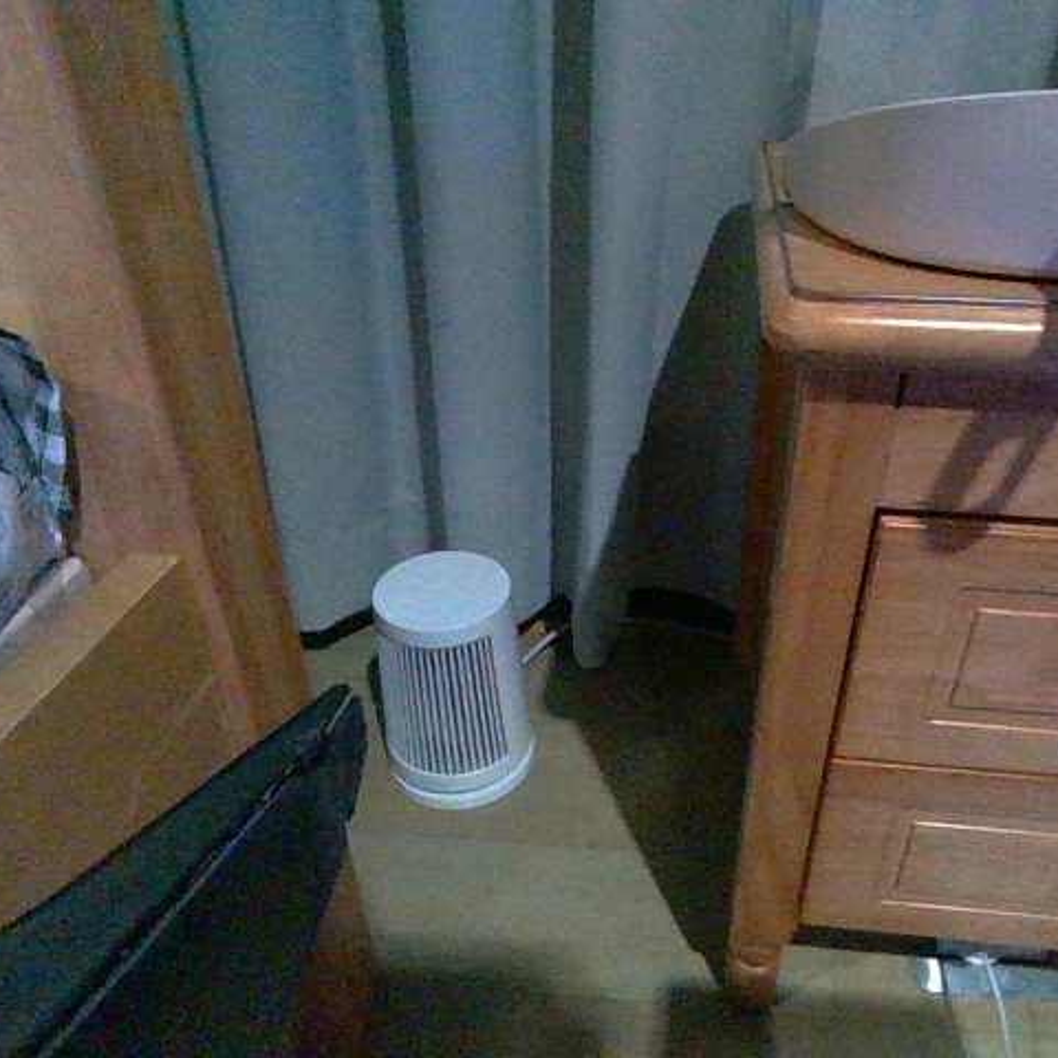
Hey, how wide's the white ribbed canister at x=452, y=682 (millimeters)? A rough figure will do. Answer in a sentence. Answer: That'd be about 121 mm.
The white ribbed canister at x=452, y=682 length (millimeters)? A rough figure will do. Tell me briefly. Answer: Looks like 228 mm.
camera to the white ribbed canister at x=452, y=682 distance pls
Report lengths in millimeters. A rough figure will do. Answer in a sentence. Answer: It's roughly 724 mm from the lens.
